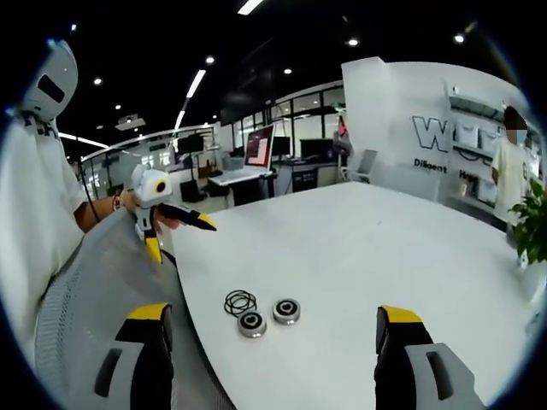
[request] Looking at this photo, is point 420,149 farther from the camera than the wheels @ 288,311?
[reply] Yes
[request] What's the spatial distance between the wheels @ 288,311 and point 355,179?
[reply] 241.4 centimeters
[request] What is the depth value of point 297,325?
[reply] 23.2 centimeters
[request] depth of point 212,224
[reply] 37.1 centimeters
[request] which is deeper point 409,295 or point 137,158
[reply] Point 137,158
